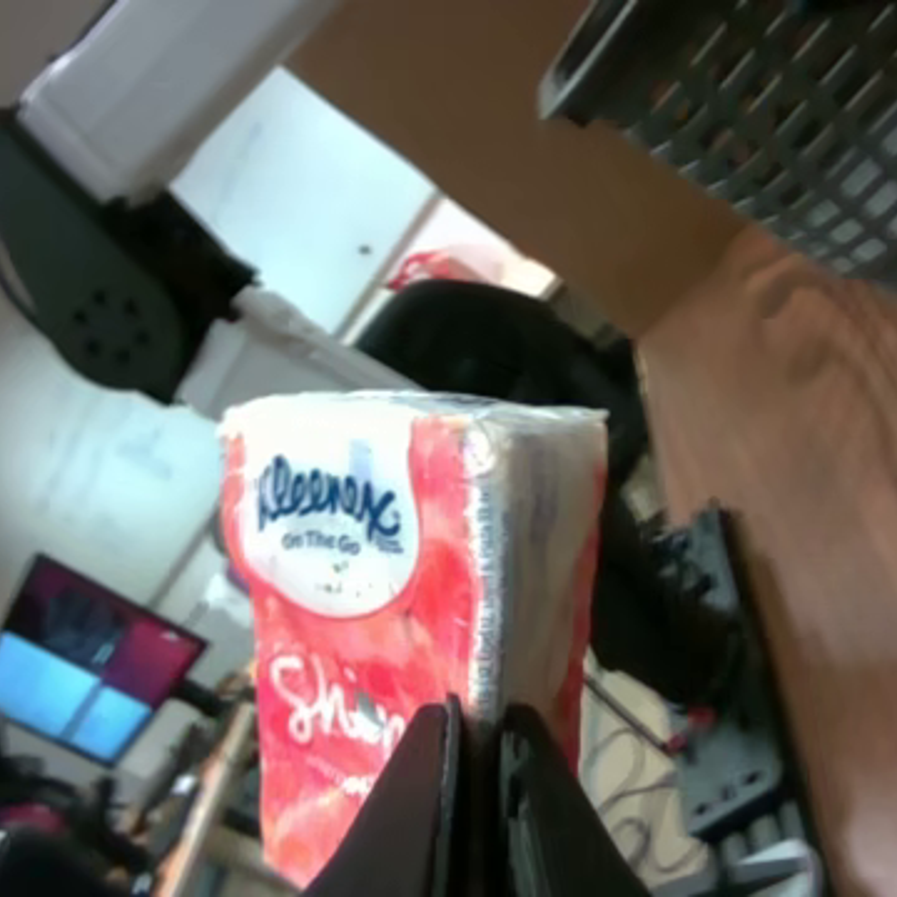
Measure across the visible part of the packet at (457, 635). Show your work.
True size ≈ 4.6 cm
Edges: (258, 641), (587, 632)
Size in pixels = √((587 - 258)² + (641 - 632)²) = 329 px
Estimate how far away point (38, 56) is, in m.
2.565
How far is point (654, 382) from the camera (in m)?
0.858
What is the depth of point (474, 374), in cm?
167.9
